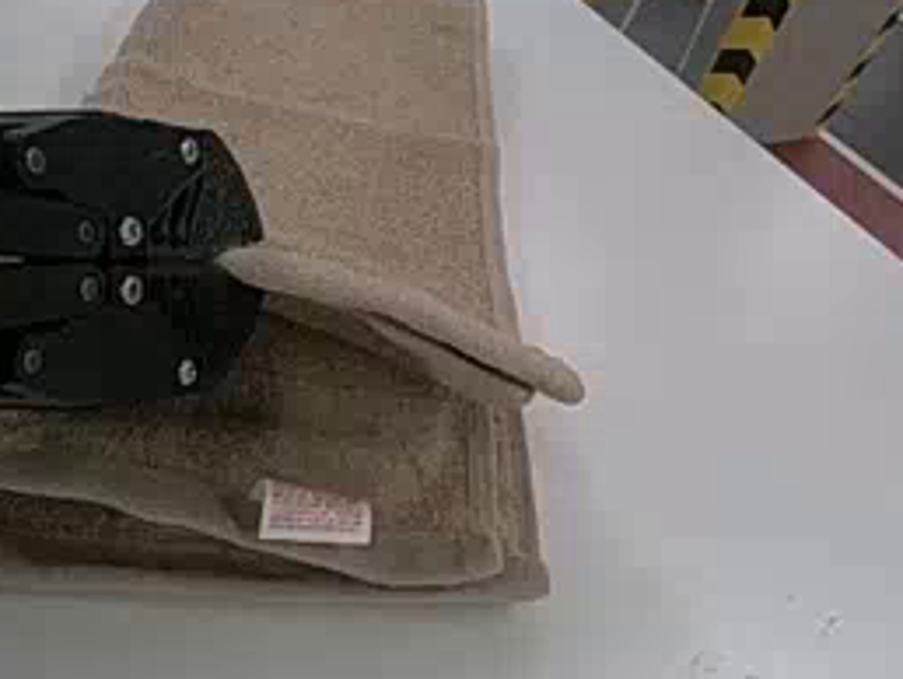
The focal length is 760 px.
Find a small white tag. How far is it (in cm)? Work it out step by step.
Pixel: (309, 516)
Edges: (264, 510), (369, 517)
Span in the image = √((369 - 264)² + (517 - 510)²) = 105 px
True span ≈ 2.7 cm
Depth = focal length · true span / span in the image = 760 · 2.7 / 105 = 19.5 cm
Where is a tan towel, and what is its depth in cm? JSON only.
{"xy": [309, 54], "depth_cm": 38.0}
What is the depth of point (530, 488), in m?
0.235
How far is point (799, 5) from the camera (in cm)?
223.3
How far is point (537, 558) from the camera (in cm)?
21.6
